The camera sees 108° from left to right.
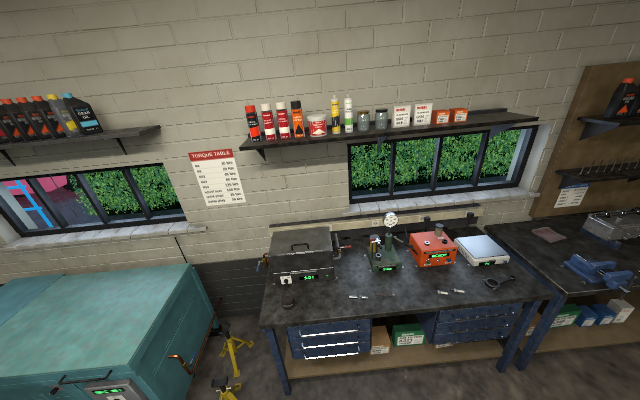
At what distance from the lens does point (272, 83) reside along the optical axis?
1.425 m

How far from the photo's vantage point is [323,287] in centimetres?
151.6

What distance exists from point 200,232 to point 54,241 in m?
1.133

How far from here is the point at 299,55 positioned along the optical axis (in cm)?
136.7

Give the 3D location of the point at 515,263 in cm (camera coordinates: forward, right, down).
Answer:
(155.3, 130.1, 42.2)

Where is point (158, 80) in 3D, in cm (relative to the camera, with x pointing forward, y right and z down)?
(138.7, -96.0, -71.0)

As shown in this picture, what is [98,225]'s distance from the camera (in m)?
1.928

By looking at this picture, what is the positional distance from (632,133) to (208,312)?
3551 millimetres

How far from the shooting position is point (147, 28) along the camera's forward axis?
49.95 inches

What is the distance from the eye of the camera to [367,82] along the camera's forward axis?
1.450m

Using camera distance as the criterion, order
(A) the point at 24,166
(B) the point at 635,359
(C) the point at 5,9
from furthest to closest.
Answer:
(B) the point at 635,359 → (A) the point at 24,166 → (C) the point at 5,9

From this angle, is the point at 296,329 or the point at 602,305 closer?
the point at 296,329

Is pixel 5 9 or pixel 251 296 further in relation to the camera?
pixel 251 296

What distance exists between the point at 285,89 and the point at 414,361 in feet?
6.878

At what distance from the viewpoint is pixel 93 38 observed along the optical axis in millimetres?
1277

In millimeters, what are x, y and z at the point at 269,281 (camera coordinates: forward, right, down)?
(1602, -347, 560)

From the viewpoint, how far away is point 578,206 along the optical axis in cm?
190.9

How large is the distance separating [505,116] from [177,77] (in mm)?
1973

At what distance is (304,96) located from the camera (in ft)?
4.813

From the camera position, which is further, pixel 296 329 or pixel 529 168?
pixel 529 168

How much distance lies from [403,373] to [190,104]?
245.5 cm

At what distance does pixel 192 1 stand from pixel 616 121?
2.505 metres

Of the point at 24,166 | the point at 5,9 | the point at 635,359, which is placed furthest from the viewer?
the point at 635,359
